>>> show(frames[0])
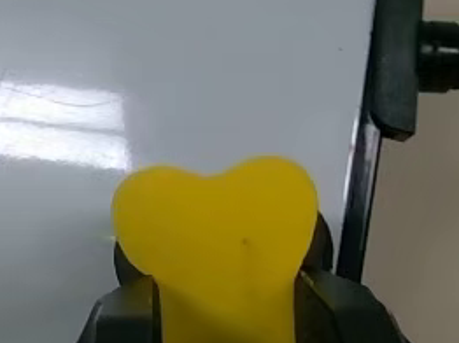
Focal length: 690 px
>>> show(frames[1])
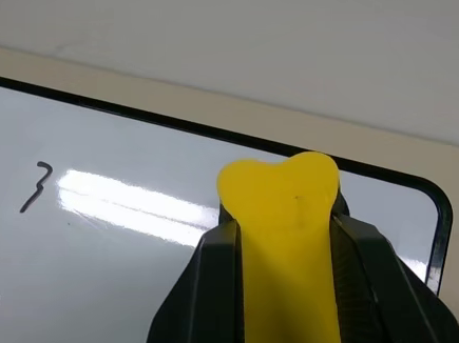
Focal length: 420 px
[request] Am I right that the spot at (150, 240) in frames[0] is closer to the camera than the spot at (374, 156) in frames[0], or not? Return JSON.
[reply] {"result": true}
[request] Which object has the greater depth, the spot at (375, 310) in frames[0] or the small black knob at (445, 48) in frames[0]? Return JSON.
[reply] {"result": "small black knob at (445, 48) in frames[0]"}
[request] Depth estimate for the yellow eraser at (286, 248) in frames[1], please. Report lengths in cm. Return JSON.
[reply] {"result_cm": 9.7}
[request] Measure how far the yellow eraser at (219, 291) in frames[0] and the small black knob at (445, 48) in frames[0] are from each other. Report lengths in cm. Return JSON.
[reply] {"result_cm": 5.4}
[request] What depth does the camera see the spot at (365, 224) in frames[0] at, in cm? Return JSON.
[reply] {"result_cm": 12.3}
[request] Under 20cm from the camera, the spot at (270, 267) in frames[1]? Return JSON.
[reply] {"result": true}
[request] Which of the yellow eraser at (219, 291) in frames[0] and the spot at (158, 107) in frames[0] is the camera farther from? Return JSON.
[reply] {"result": "spot at (158, 107) in frames[0]"}
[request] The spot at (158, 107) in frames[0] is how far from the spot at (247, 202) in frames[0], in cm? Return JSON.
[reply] {"result_cm": 3.1}
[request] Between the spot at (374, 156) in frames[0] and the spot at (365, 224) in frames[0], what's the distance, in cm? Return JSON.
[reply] {"result_cm": 1.2}
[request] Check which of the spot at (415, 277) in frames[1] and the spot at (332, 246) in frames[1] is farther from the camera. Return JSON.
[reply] {"result": "spot at (332, 246) in frames[1]"}
